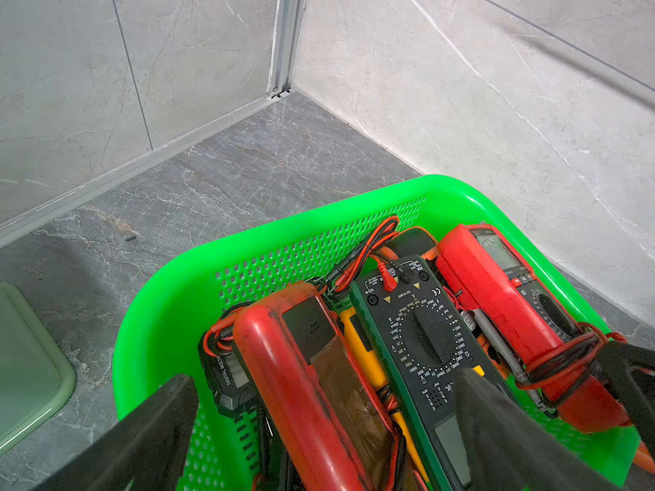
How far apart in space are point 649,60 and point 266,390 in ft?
1.647

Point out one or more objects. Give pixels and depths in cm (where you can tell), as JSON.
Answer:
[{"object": "green basket", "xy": [170, 306], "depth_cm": 18.1}, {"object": "yellow meter", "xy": [361, 352]}, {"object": "dark green multimeter", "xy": [413, 322], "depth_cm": 23.4}, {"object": "lead-wrapped red multimeter", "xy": [493, 289], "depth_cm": 25.0}, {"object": "scuffed red multimeter", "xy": [293, 383], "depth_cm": 15.8}, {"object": "grey marble floor", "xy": [230, 170], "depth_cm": 37.5}]

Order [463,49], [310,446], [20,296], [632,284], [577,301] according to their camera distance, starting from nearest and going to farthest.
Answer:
[310,446], [20,296], [577,301], [463,49], [632,284]

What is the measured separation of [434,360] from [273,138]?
36.9 cm

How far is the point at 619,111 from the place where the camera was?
0.339 m

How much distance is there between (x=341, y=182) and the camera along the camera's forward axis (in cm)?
42.2

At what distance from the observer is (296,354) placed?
164mm

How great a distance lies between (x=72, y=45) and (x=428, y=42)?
43.9 cm

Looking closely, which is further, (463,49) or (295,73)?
(295,73)

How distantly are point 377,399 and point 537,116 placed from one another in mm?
418

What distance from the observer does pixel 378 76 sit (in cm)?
46.5

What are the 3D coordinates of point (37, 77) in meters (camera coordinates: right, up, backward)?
(-0.285, 0.154, -0.260)

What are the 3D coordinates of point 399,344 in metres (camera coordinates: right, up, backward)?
(0.058, -0.074, -0.224)

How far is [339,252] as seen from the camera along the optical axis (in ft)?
0.947

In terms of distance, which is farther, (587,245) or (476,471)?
(587,245)

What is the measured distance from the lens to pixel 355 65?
47.5cm

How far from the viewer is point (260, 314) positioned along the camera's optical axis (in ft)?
0.539

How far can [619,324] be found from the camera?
1.382 ft
